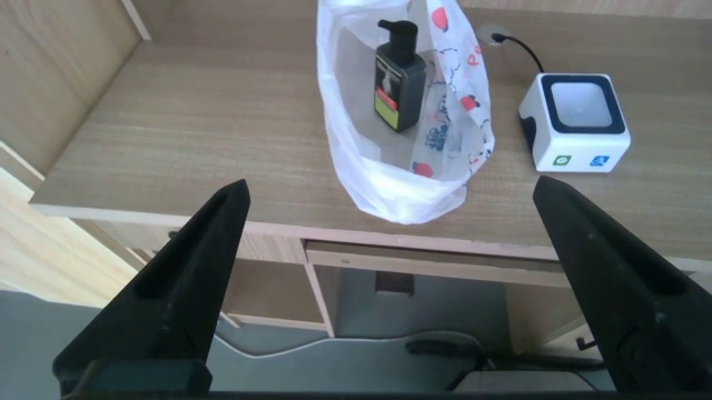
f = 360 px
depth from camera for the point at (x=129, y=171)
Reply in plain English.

Close to 45.4 cm.

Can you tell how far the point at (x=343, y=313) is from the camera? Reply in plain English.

The depth is 107.0 cm.

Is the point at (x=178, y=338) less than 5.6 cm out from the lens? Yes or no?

No

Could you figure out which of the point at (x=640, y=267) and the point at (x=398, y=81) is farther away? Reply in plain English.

My answer is the point at (x=398, y=81).

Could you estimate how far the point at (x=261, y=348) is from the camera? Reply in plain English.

It's roughly 101.8 cm from the lens.

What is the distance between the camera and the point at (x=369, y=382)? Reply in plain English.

I'd estimate 97.1 cm.

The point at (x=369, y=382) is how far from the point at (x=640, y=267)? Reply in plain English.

Just about 99.1 cm.

